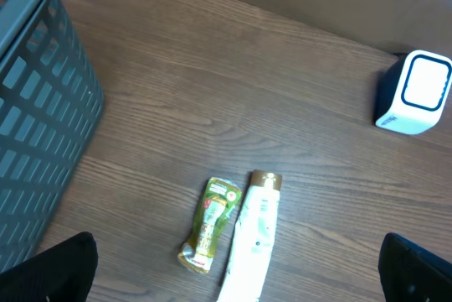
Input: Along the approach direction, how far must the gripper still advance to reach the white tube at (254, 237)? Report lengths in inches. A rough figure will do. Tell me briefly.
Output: Roughly 9 inches.
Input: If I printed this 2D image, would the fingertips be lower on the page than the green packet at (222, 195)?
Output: Yes.
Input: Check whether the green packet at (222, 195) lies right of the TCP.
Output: no
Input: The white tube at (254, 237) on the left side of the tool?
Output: no
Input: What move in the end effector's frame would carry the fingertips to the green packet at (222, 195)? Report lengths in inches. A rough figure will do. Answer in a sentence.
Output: Move the gripper 1 inch to the left, 6 inches down and 10 inches forward.
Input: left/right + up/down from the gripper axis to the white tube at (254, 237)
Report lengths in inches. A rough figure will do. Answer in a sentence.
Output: The alignment correction needed for the white tube at (254, 237) in the gripper's frame is 1 inch right and 9 inches down.
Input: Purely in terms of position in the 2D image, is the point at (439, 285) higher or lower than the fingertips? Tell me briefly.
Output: The point at (439, 285) is lower in the 2D image.
